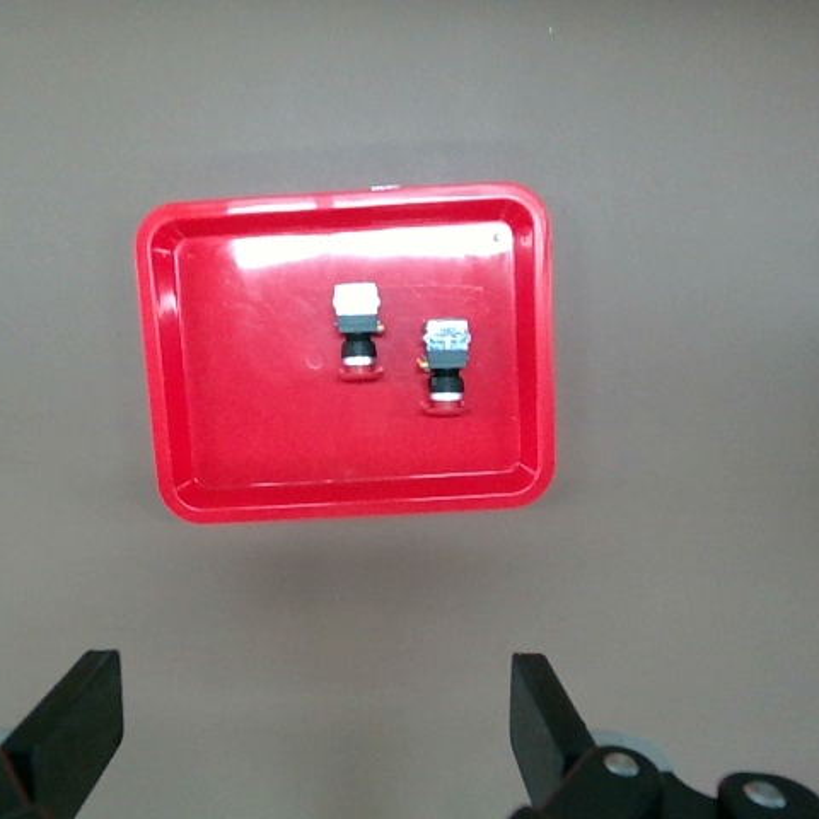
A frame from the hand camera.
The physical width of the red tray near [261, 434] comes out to 13.0 inches.
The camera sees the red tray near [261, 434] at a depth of 22.7 inches.
